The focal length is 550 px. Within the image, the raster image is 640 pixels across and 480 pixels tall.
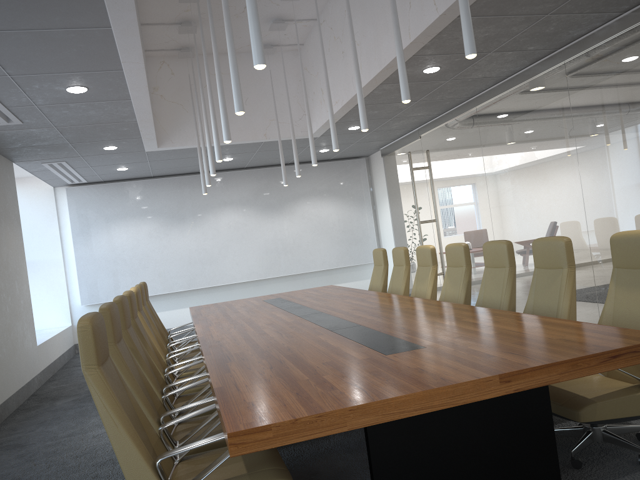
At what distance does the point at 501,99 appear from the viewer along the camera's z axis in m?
7.86

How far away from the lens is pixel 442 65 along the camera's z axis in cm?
658

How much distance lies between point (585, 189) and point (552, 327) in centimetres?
368

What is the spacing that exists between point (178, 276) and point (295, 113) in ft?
15.1

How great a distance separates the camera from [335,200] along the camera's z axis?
42.3 feet

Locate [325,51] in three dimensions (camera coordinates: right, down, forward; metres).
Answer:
(0.09, -2.82, 8.29)

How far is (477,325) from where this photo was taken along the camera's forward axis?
3836 mm

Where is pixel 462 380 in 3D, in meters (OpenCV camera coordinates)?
(0.66, 0.65, 2.56)

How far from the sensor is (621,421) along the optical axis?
3.38 metres

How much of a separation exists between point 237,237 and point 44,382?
16.1 ft

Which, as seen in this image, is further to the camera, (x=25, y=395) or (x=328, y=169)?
(x=328, y=169)

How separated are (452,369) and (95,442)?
4.00 metres

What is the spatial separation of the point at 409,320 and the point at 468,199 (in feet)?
16.7

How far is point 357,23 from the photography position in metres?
6.91

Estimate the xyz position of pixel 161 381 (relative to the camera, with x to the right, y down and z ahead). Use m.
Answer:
(-1.34, 1.20, 4.70)

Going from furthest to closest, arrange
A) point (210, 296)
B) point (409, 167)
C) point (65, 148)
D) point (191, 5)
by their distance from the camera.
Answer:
point (210, 296), point (409, 167), point (65, 148), point (191, 5)

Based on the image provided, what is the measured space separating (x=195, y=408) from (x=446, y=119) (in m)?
6.79

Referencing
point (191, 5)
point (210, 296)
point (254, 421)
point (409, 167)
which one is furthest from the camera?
point (210, 296)

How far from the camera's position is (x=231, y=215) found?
12.3 m

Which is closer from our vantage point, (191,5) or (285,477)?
(285,477)

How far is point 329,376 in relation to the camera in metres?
2.97

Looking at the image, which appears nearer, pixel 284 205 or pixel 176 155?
pixel 176 155

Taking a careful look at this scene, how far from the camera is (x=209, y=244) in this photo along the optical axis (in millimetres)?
12126
